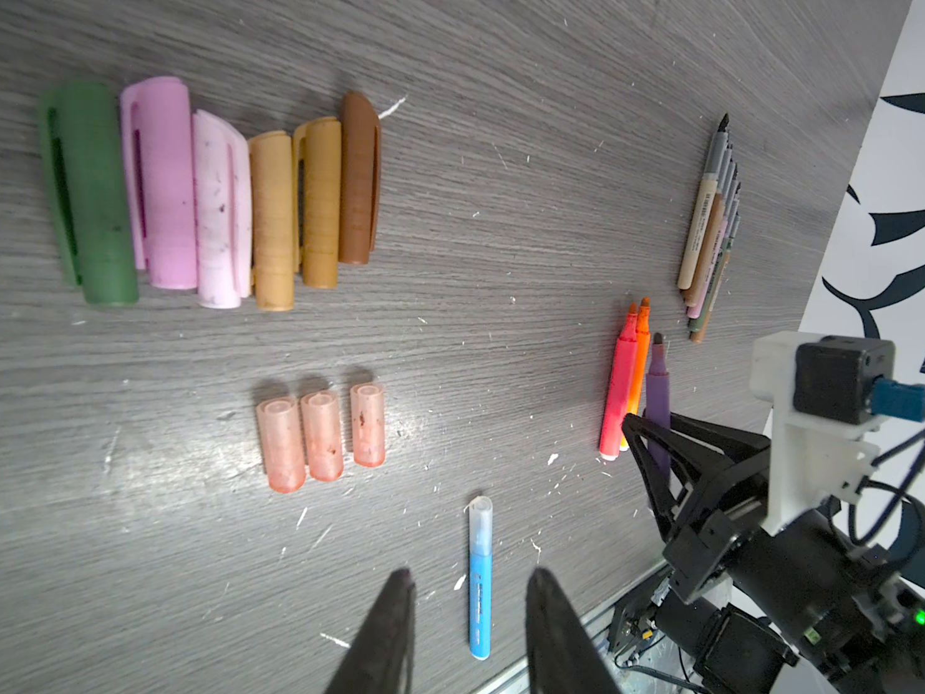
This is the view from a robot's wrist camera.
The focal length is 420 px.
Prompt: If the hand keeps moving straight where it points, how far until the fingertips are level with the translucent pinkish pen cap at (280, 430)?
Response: 77 millimetres.

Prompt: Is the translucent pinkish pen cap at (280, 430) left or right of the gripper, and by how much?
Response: Left 74 millimetres.

